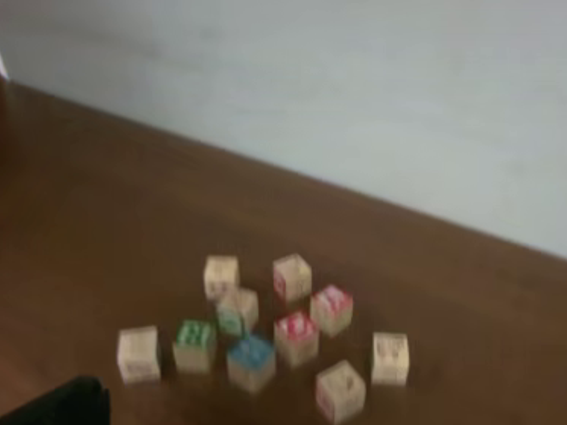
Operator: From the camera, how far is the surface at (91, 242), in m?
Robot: 0.597 m.
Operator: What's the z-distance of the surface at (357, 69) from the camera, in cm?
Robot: 61.2 cm.
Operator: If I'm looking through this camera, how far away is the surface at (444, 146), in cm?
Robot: 59.3 cm.
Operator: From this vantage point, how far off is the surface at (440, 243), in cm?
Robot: 59.8 cm.
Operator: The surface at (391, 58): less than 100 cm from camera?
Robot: Yes.
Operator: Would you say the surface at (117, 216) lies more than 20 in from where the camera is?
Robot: Yes.
